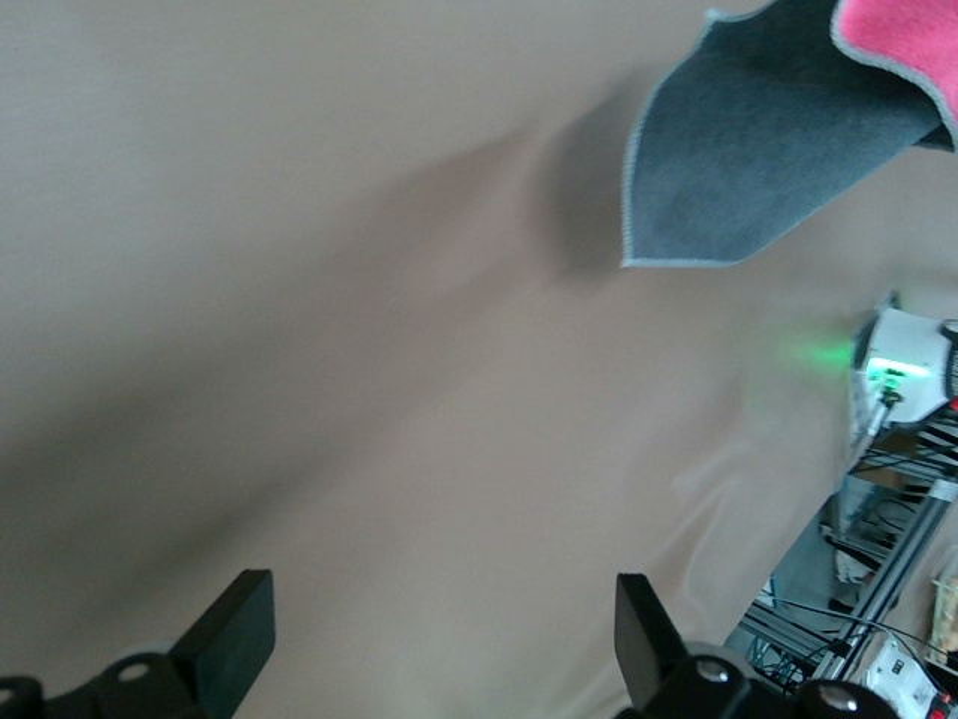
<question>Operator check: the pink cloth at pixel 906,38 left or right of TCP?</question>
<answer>right</answer>
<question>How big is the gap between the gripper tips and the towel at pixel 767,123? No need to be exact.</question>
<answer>337 mm</answer>
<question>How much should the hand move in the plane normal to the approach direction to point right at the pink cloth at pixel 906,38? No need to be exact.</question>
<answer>right by 234 mm, up by 223 mm</answer>
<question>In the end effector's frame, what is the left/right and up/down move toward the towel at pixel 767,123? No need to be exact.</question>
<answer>right by 184 mm, up by 193 mm</answer>
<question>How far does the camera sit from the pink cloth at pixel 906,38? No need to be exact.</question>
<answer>306 mm</answer>
